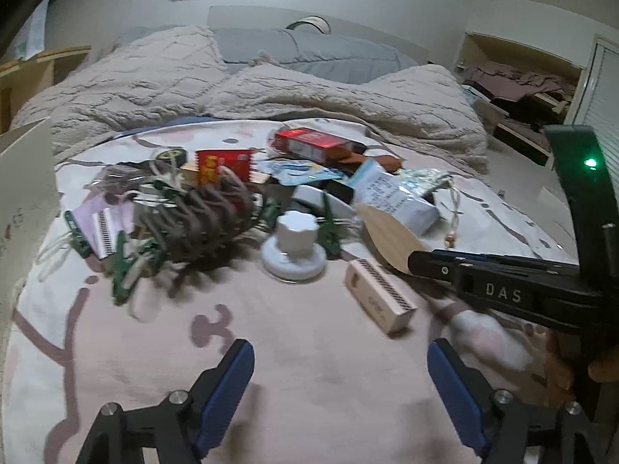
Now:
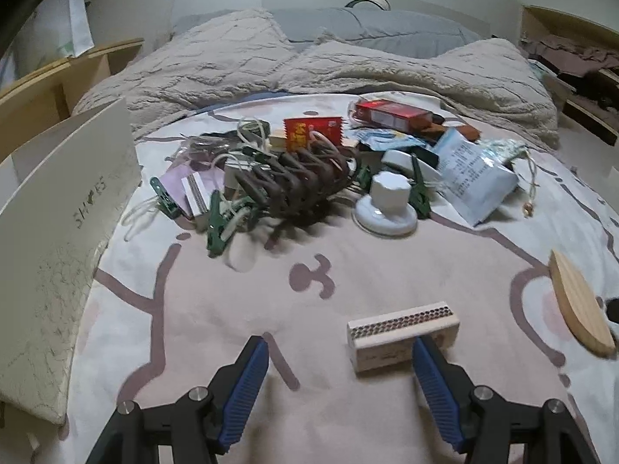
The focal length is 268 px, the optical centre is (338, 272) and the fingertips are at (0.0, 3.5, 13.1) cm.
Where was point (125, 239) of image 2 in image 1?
[40, 279]
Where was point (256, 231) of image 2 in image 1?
[161, 276]
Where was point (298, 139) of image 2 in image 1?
[208, 173]
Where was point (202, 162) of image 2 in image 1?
[115, 195]
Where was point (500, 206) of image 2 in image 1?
[419, 239]
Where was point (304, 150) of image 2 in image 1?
[210, 187]
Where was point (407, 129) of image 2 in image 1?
[324, 160]
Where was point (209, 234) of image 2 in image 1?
[114, 279]
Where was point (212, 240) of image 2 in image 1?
[117, 287]
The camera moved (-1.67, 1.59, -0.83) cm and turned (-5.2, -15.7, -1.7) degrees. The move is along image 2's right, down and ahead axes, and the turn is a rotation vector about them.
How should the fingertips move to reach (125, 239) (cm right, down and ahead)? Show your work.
Match in image 1: (40, 279)
Lens distortion: too large to triangulate
Depth ≈ 18.9 cm
Right of the camera ≈ -19.7 cm
Down from the camera ≈ -3.1 cm
From the fingertips = (right, down, depth) - fingertips = (-19.7, -3.1, 18.9) - (0.0, 3.5, 13.1) = (-19.7, -6.6, 5.8) cm
Is that point where the fingertips would close? no
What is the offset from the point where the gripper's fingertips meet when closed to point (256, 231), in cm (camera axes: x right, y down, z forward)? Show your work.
Match in image 1: (161, 276)
Lens distortion: too large to triangulate
Depth ≈ 20.3 cm
Right of the camera ≈ -6.4 cm
Down from the camera ≈ -3.3 cm
From the fingertips = (right, down, depth) - fingertips = (-6.4, -3.3, 20.3) - (0.0, 3.5, 13.1) = (-6.4, -6.8, 7.2) cm
Is that point where the fingertips would close? no
